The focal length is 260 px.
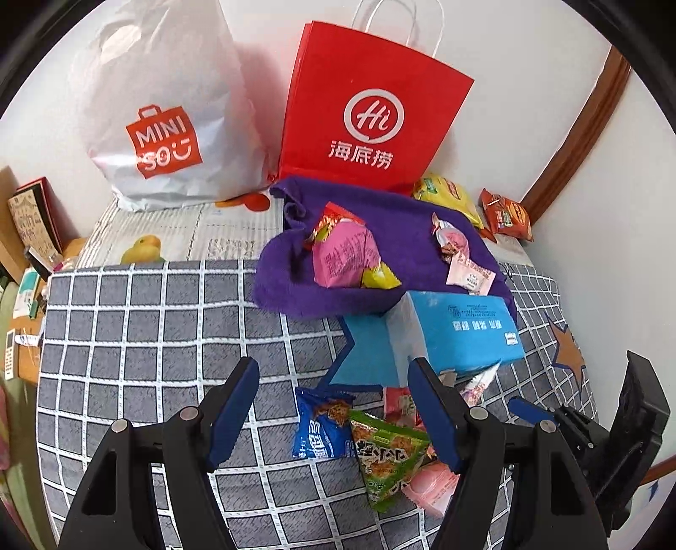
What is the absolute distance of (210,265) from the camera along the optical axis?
25.6 cm

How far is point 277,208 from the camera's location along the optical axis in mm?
361

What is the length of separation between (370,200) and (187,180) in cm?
27.5

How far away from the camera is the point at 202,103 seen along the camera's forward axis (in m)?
0.197

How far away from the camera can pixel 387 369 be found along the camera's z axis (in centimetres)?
25.4

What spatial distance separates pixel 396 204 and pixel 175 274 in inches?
13.45

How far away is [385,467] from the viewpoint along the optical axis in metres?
0.166

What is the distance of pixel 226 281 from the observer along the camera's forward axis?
25.6 centimetres

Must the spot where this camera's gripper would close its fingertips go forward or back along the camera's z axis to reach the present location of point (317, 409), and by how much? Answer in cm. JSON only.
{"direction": "forward", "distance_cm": 7.1}

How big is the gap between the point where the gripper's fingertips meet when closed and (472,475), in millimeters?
92

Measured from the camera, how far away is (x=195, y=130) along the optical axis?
224mm

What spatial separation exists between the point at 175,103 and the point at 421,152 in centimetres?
34.1

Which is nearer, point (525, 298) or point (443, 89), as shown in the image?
point (443, 89)

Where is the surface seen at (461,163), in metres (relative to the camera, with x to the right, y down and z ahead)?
(0.287, -0.292, 0.477)

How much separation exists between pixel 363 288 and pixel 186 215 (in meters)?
0.257

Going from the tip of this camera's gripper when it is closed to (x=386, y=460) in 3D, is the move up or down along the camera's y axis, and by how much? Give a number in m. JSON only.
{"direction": "down", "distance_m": 0.094}

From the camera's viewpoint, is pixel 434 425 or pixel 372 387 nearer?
pixel 434 425

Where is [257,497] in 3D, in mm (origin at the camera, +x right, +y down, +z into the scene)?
(-59, 159, 151)

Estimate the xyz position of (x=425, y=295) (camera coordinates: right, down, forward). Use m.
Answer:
(0.092, 0.002, 0.246)

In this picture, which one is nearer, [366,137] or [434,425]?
[434,425]

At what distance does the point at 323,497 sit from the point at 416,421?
10.2cm

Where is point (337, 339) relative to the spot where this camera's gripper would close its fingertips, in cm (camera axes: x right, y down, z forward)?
(0.5, 1.0, 12.7)

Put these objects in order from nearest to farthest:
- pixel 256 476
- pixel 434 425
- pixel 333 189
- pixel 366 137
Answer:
pixel 434 425 < pixel 256 476 < pixel 366 137 < pixel 333 189

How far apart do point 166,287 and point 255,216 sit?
161mm

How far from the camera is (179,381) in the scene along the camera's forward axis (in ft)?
0.627

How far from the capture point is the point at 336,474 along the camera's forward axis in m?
0.181

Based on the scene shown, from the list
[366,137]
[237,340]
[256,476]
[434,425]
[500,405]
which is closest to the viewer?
[434,425]
